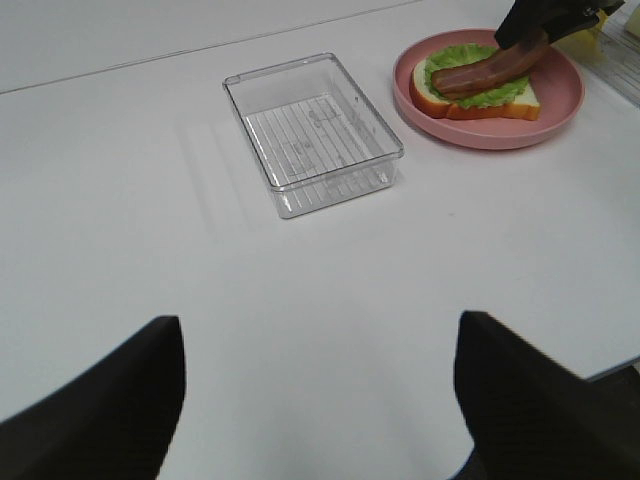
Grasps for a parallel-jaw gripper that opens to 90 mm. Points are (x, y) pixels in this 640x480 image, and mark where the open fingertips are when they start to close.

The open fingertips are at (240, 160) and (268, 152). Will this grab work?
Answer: Yes

